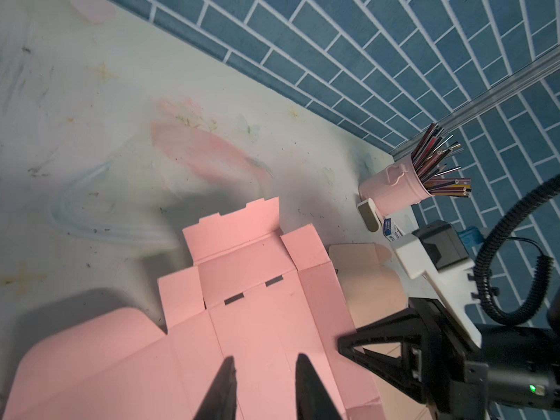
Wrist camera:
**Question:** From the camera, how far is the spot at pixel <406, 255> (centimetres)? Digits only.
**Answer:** 20

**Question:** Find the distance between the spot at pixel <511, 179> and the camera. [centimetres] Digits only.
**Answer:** 65

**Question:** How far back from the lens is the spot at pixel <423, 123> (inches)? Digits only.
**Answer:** 30

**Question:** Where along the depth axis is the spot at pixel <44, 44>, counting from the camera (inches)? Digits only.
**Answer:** 9

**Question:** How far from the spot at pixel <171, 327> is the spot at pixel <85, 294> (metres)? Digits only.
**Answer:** 0.07

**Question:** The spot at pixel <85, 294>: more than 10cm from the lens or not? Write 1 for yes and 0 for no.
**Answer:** 1

